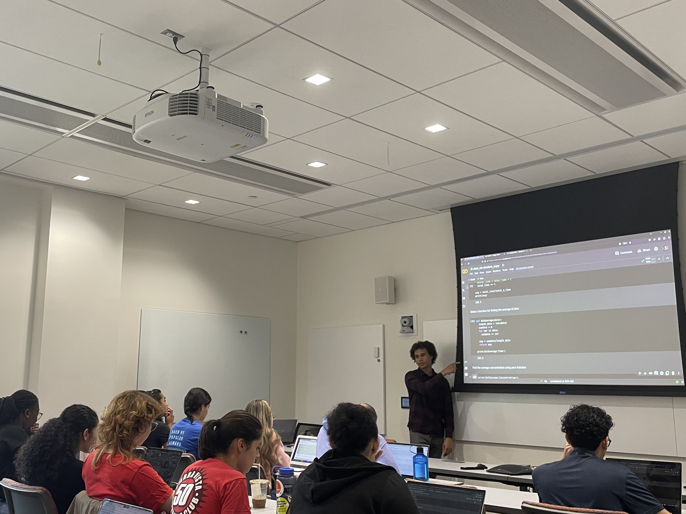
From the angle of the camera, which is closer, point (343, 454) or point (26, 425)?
point (343, 454)

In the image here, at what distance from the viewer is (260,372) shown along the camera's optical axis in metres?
7.96

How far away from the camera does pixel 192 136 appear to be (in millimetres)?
3504

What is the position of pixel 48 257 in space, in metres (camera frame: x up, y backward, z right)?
(0.00, -5.92, -2.66)

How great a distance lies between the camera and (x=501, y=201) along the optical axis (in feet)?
21.8

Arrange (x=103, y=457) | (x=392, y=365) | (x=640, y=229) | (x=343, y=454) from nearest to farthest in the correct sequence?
(x=343, y=454), (x=103, y=457), (x=640, y=229), (x=392, y=365)

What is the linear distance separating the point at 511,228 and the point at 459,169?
107 cm

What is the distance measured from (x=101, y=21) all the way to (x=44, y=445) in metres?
2.11

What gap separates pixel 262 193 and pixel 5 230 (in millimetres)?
2358

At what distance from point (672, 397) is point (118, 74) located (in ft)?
15.6

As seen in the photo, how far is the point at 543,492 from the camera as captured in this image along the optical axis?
327cm

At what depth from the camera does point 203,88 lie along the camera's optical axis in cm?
347

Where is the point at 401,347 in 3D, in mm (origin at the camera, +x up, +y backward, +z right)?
(-986, -7393, 629)

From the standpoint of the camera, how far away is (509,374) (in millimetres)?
6331

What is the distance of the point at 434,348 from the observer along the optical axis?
6864 mm

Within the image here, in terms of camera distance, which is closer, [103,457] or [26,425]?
[103,457]

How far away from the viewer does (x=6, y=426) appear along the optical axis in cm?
361

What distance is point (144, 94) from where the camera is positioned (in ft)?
13.7

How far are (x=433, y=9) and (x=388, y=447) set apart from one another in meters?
2.43

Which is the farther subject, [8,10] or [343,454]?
[8,10]

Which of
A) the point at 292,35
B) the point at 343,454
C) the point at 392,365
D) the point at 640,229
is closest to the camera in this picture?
the point at 343,454

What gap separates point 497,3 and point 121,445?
2.71m

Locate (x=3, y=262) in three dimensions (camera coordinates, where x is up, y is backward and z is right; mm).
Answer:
(-48, -5847, -3045)
